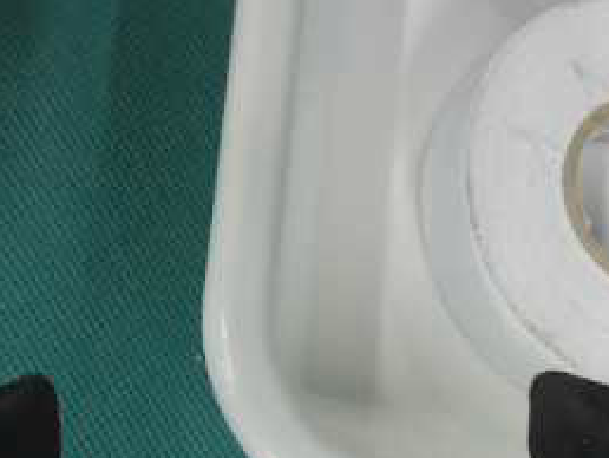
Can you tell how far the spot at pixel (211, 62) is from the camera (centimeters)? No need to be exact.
28 cm.
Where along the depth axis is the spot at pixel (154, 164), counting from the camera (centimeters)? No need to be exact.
27 cm.
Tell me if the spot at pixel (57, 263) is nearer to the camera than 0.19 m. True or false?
False.
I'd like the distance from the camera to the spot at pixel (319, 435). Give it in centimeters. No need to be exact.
22 cm.
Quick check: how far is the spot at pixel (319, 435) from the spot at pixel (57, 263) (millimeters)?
62 mm.
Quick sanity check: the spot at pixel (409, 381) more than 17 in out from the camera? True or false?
False.
